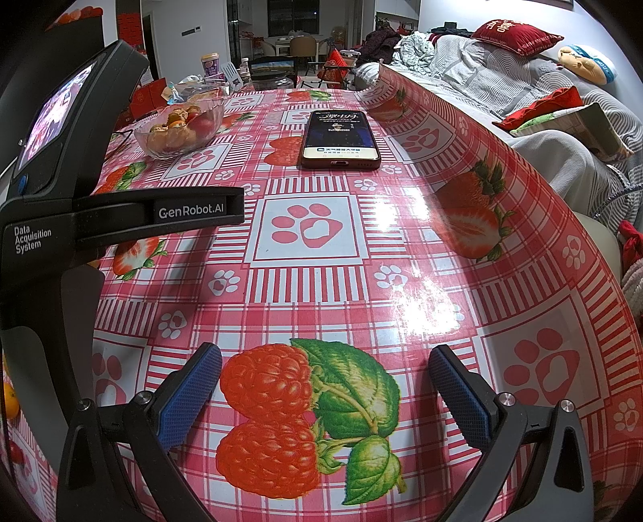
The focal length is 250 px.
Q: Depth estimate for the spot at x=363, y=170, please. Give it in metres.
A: Roughly 0.215m.
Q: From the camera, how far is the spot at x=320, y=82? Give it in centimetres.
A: The spot at x=320, y=82 sits about 201.3cm away.
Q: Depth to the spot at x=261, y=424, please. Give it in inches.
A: Estimated at 3.8in.
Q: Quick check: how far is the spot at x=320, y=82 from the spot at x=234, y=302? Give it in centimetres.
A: My estimate is 274.8cm.
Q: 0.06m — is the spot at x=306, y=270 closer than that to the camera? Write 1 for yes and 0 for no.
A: 0
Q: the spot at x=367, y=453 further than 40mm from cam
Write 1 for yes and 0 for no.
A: 1
